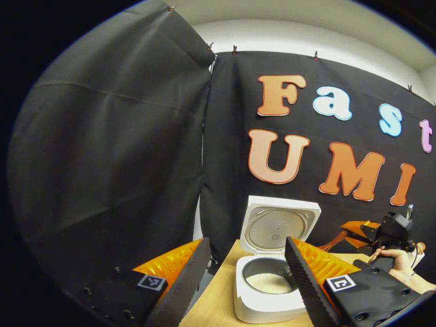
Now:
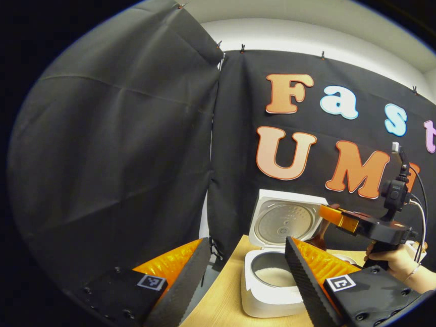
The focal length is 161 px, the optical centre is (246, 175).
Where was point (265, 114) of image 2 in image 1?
[257, 117]
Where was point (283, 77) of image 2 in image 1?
[275, 78]
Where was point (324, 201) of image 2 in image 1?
[316, 206]
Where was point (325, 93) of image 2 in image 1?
[318, 94]
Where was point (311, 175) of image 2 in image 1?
[304, 179]
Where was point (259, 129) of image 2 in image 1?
[251, 133]
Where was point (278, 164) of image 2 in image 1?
[271, 168]
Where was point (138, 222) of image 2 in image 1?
[129, 229]
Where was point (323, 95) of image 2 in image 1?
[316, 96]
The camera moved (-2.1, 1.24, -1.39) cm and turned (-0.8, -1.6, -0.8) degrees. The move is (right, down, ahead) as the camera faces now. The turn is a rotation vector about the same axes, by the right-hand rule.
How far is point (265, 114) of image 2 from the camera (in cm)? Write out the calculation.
Same point in image 1: (257, 117)
Lens distortion: too large to triangulate
Depth ≈ 87.6 cm
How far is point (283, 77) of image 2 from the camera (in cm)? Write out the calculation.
Same point in image 1: (275, 78)
Lens distortion: too large to triangulate
Depth ≈ 80.2 cm
